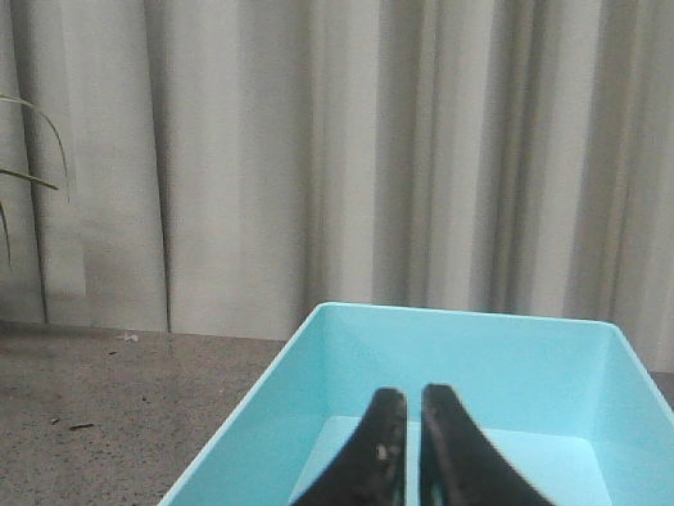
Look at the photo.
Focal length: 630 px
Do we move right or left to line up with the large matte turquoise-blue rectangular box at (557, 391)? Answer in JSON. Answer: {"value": "right"}
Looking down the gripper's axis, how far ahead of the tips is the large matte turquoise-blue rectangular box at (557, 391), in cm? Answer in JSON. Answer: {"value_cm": 35.7}
